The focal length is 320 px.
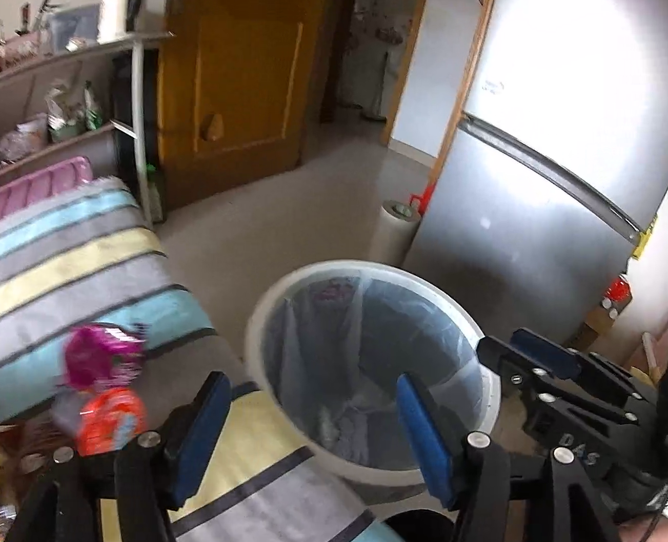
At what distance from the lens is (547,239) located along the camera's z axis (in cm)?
55.3

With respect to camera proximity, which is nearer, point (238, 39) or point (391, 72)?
point (238, 39)

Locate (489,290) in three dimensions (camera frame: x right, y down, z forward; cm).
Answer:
(37.5, 4.2, 69.4)

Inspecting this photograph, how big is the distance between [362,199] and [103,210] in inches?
54.41

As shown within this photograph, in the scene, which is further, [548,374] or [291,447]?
[291,447]

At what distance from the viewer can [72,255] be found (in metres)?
0.214

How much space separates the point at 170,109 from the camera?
0.916 meters

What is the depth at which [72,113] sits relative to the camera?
71.1cm

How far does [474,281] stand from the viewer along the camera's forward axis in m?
0.712

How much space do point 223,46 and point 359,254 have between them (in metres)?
0.967

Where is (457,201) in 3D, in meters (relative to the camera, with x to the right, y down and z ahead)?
(0.279, -0.159, 0.664)

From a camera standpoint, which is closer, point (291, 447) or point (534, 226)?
point (291, 447)

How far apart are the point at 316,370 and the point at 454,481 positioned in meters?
0.341

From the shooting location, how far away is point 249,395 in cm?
17.0

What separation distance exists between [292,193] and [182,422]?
1441 mm

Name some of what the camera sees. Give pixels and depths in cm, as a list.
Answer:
- orange-red packet (112, 419): 10.6 cm
- table (60, 270): 19.8 cm
- magenta foil wrapper (104, 357): 12.2 cm

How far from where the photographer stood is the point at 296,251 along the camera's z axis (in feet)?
3.676

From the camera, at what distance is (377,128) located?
9.674ft
